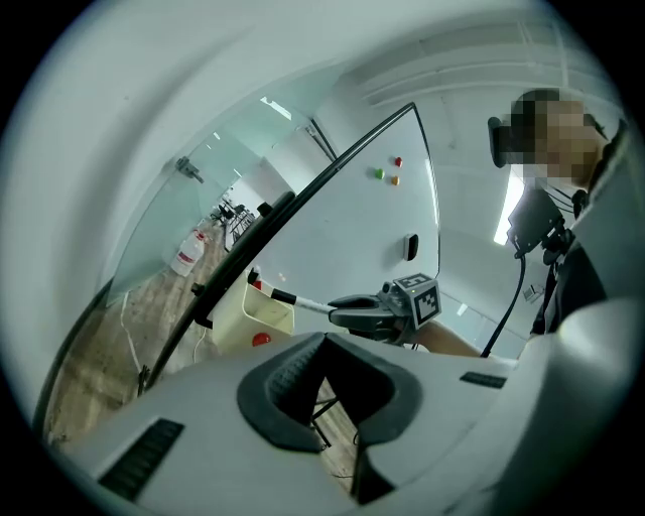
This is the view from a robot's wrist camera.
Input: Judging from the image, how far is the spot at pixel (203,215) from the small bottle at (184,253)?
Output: Best guess: 498 mm.
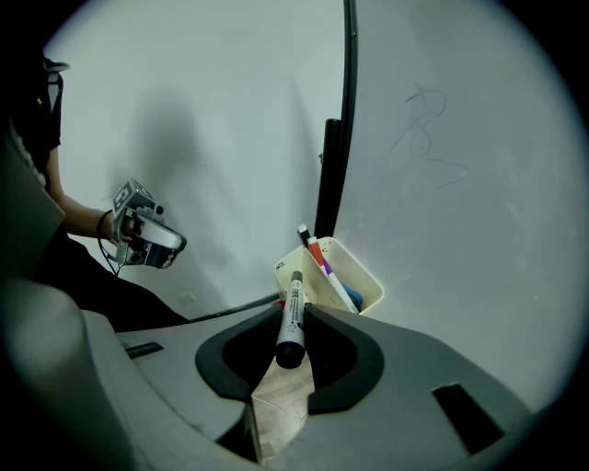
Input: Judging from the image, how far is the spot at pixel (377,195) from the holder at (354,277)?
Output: Best guess: 118 mm.
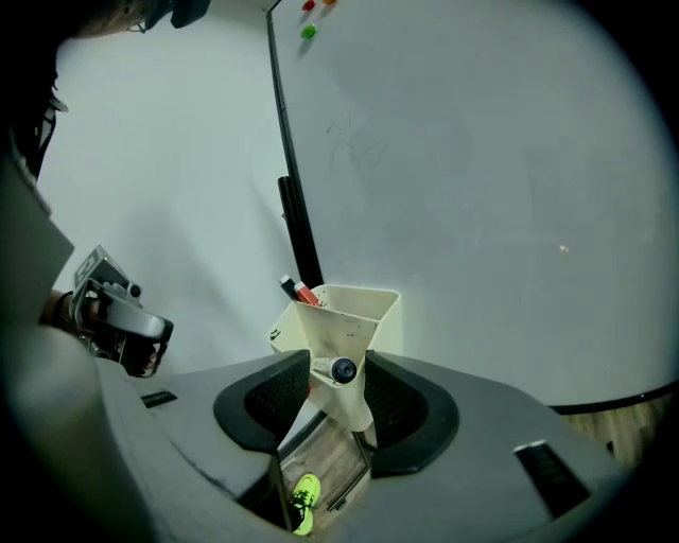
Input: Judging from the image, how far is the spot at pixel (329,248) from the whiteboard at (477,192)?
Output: Best guess: 161 mm.
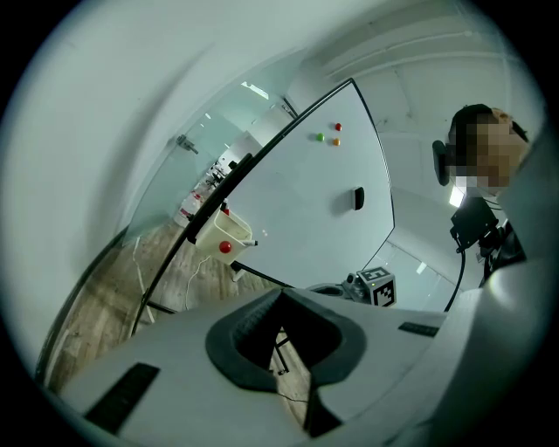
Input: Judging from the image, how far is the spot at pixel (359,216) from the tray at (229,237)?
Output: Best guess: 669 mm.
